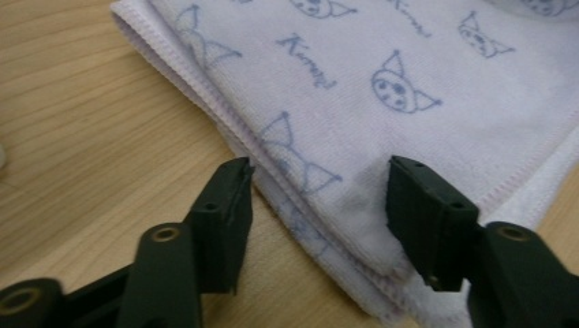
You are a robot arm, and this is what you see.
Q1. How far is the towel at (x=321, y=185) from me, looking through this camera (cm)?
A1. Approx. 9.3 cm.

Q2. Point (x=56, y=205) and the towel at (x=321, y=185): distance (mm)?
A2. Approx. 89 mm.

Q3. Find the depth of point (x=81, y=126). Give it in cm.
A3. Approx. 11.3 cm.

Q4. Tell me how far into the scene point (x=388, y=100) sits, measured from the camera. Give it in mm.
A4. Approx. 98 mm.

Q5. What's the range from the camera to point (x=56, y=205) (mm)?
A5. Approx. 99 mm.

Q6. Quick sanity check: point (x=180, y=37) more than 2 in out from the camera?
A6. Yes.

